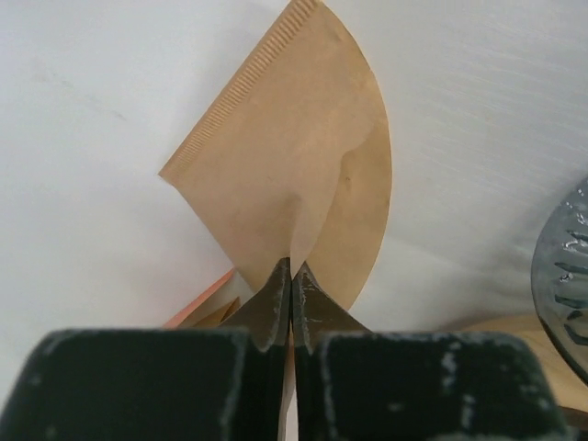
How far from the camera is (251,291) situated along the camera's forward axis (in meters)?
0.19

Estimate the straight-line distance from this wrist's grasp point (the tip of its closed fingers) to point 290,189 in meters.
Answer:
0.04

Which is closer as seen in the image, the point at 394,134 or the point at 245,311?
the point at 245,311

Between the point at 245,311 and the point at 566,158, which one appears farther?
the point at 566,158

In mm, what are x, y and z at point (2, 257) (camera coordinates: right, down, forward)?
(-205, 24, 247)

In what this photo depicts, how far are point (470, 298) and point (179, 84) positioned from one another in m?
0.16

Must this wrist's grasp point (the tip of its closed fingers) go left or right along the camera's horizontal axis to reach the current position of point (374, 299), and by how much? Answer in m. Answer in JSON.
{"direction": "right", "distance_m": 0.038}

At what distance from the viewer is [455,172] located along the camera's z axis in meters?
0.14

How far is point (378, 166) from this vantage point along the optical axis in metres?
0.15

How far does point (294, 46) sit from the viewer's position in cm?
14.5

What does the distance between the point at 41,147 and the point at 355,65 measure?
0.19 m

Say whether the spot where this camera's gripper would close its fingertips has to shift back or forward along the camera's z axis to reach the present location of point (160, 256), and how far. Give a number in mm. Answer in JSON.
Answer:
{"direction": "forward", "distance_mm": 51}

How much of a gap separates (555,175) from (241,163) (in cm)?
12.7

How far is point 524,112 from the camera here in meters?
0.13

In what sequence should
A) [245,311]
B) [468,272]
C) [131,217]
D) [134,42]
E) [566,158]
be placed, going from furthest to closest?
[131,217], [134,42], [468,272], [566,158], [245,311]

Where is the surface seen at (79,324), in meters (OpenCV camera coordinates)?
(-0.146, 0.068, 0.239)

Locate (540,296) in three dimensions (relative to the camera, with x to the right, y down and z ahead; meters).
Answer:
(0.082, 0.025, 0.120)

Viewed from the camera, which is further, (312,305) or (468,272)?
(468,272)

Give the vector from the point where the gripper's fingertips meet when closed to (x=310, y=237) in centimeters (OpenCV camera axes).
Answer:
(0.8, -1.1, 1.6)

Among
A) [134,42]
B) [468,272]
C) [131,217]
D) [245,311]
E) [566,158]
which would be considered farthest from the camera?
[131,217]

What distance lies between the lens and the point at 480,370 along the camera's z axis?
1.26 inches

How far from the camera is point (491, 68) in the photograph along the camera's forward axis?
12.8 centimetres

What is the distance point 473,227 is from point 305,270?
7.1cm

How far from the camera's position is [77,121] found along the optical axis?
0.20 meters

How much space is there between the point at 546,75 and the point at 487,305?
0.09 meters

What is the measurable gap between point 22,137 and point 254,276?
165 millimetres

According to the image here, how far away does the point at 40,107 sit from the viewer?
0.20 meters
